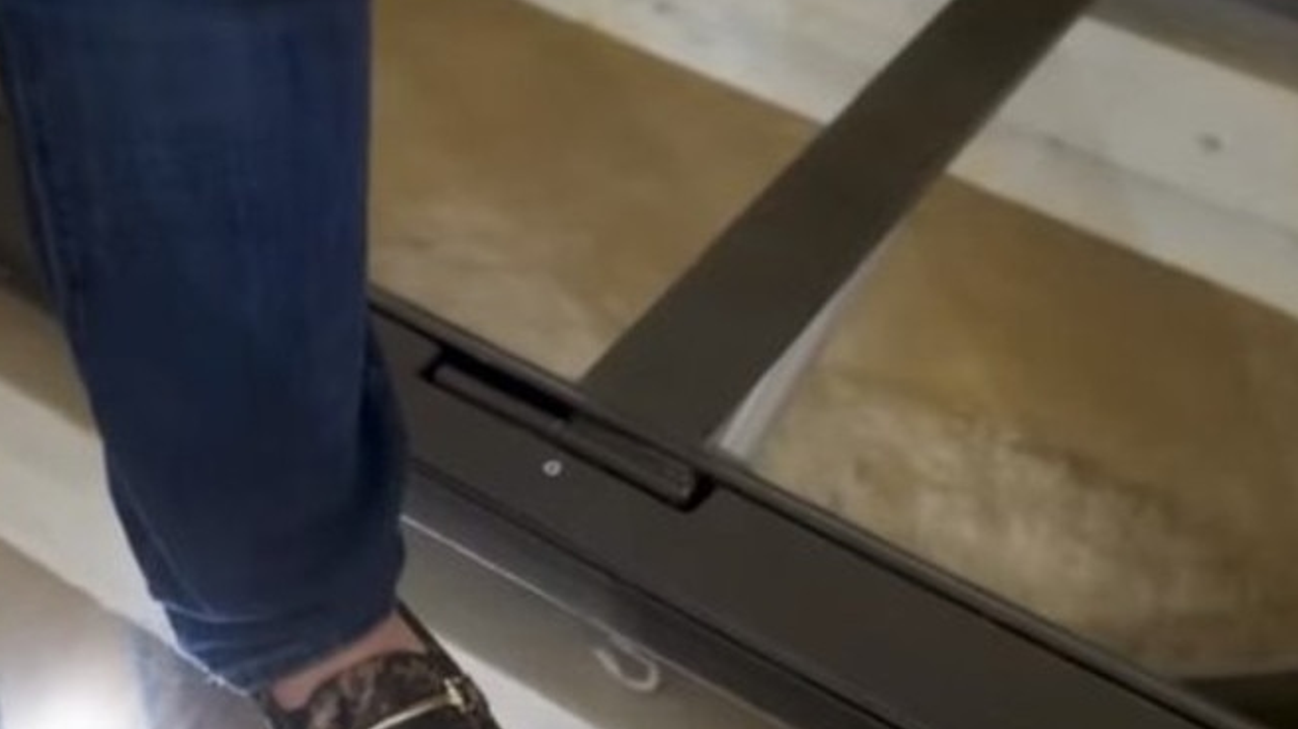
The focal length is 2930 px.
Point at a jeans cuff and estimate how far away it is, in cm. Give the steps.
Position in the image: (299, 650)
Opposite edges: (214, 680), (398, 607)
Apparent size = √((398 - 214)² + (680 - 607)²) = 198 px
True size ≈ 9.5 cm
Depth = focal length × true size / apparent size = 2930 × 9.5 / 198 = 140.6 cm
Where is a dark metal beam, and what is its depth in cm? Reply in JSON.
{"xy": [850, 184], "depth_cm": 180.6}
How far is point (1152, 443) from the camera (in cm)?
220.2
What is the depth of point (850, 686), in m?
1.519
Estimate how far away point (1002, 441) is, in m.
2.220
